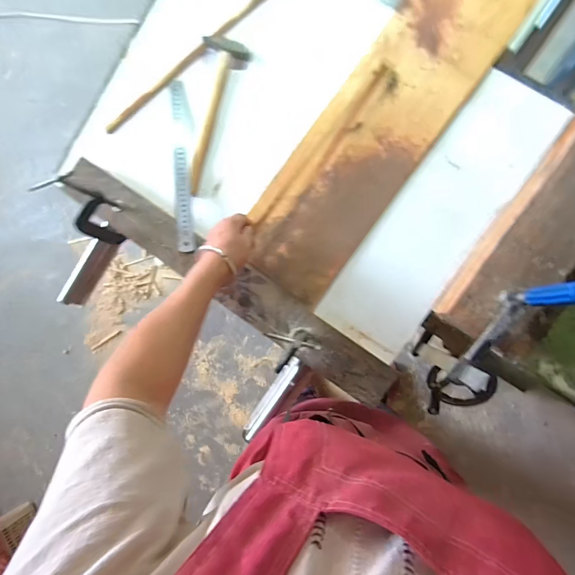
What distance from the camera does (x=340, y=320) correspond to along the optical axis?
0.664 meters

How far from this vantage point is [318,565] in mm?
204

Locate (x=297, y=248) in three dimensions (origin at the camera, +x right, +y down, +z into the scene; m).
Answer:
(0.015, -0.065, 0.661)

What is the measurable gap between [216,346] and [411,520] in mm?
1265

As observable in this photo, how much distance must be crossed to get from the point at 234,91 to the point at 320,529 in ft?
2.373

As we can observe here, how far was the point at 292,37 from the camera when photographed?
2.394 feet

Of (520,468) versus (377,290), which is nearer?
(377,290)

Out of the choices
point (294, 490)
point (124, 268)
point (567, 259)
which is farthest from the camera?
point (124, 268)

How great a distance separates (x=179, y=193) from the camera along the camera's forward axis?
0.684 meters

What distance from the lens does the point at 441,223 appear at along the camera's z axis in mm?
676

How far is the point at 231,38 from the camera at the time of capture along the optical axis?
0.714 meters

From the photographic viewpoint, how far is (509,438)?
1350mm

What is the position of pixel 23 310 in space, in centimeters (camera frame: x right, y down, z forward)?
(-119.0, 10.7, 157.7)

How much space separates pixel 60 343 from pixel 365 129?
5.167 ft

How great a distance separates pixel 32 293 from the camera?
62.44 inches

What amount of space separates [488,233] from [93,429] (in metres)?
0.656

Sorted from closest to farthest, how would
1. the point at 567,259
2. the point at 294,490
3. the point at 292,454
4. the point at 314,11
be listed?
1. the point at 294,490
2. the point at 292,454
3. the point at 567,259
4. the point at 314,11

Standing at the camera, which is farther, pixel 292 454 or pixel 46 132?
pixel 46 132

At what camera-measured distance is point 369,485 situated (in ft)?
0.838

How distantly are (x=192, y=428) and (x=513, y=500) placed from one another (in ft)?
4.108

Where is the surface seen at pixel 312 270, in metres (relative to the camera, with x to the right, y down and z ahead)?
(0.040, -0.026, 0.658)

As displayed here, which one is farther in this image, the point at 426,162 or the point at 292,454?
the point at 426,162

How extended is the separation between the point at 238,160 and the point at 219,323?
0.825 metres
